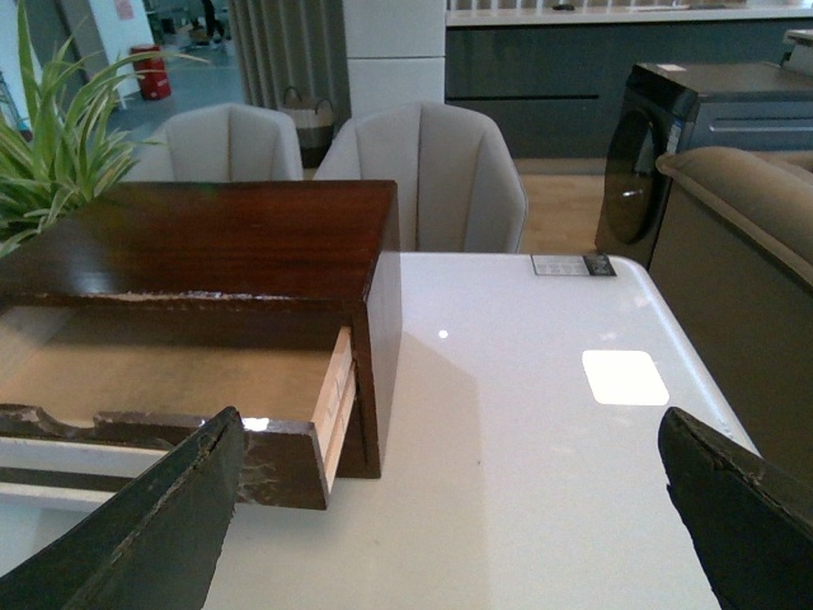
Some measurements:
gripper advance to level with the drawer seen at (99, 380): 0.27m
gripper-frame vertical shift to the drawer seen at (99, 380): down: 0.20m
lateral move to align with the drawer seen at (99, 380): left: 0.28m
